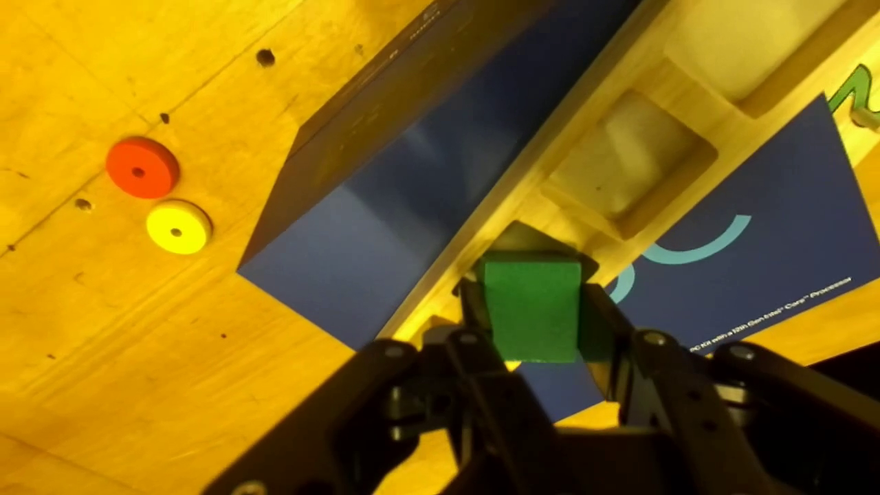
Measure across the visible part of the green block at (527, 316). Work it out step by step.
Physical span ≈ 3.6 cm
Edge pixels: (526, 361), (530, 253)
Span in pixels = sqrt((530 - 526)^2 + (361 - 253)^2) = 108 px
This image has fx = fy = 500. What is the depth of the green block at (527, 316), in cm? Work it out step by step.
Distance from the camera = focal length * physical span / span in pixels = 500 * 3.6 / 108 = 16.7 cm
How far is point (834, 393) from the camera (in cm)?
10.5
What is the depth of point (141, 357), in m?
0.410
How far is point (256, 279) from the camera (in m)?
0.194
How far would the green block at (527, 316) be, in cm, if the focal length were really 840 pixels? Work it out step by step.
Distance from the camera = focal length * physical span / span in pixels = 840 * 3.6 / 108 = 28.0 cm
